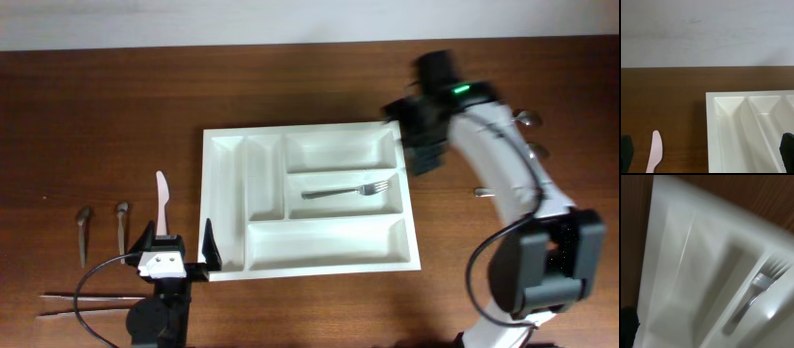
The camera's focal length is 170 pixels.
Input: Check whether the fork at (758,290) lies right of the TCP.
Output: yes
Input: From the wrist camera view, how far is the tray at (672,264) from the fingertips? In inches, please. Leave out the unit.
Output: 6.8
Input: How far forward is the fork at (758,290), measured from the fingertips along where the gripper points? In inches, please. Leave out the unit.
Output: 4.8
